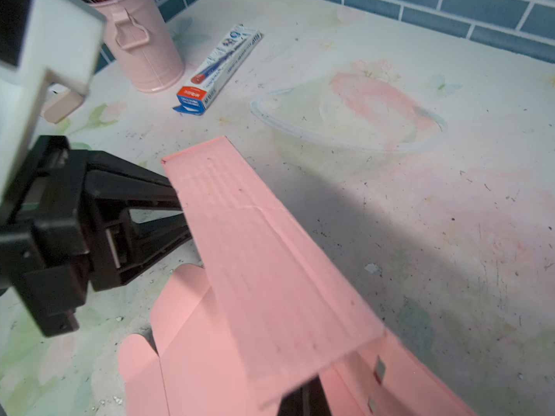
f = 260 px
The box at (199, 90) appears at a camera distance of 399 mm.
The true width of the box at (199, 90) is 51 mm.
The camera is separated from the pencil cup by 370 mm.
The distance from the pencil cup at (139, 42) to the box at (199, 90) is 92 mm.
